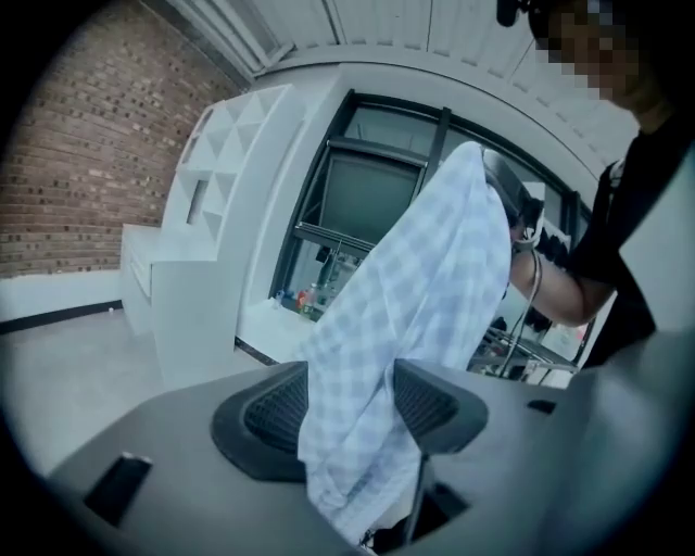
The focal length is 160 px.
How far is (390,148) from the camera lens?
107.9 cm

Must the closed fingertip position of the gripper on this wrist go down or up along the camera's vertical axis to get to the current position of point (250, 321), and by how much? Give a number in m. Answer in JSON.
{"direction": "down", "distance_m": 0.272}

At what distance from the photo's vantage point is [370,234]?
56.79 inches

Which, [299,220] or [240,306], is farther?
[299,220]

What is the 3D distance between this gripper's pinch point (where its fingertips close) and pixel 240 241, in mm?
1053

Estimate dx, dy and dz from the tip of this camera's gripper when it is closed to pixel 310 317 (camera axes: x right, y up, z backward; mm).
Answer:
(-333, -273, -1228)

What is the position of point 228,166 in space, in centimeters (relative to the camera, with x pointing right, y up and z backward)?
(-70.4, 65.9, -72.1)

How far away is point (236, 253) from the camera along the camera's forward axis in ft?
2.88

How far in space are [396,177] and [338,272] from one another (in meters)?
0.97

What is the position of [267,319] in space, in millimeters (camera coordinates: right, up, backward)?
(-622, -315, -1165)

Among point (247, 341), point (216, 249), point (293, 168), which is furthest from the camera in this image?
point (247, 341)

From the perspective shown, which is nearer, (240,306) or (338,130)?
(240,306)

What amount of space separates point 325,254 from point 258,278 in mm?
621

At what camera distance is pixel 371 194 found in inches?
52.51

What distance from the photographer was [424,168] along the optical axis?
105.4cm

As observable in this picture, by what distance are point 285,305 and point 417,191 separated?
142.0 cm

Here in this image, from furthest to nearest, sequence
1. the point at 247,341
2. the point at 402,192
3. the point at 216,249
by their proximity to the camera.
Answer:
the point at 402,192
the point at 247,341
the point at 216,249

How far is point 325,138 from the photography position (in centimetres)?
114.5

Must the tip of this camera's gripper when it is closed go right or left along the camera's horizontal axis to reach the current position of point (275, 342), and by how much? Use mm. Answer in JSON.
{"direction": "left", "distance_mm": 539}

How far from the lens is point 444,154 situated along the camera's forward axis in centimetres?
115.9

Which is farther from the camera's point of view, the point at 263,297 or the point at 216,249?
the point at 263,297

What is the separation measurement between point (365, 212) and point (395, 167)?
46.6 centimetres

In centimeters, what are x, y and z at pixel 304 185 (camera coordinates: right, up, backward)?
(-36.1, 76.9, -121.3)

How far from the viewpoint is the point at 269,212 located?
40.06 inches

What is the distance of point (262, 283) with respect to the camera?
121.7 cm

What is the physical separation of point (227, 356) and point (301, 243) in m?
1.15

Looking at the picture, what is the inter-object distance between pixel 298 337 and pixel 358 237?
99.9cm
